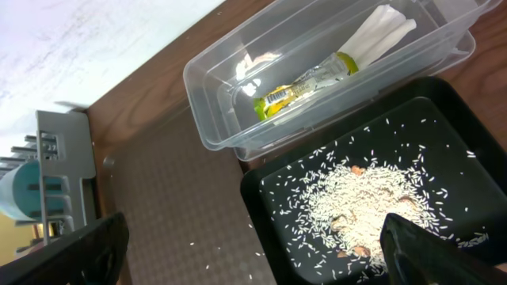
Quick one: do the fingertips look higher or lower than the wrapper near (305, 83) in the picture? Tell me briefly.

In the picture, the fingertips appear lower than the wrapper near (305, 83).

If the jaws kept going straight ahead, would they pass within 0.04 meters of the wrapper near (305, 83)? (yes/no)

No

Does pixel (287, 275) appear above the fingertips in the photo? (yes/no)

No.

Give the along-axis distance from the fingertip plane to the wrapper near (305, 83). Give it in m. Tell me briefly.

0.250 meters from the fingertips.

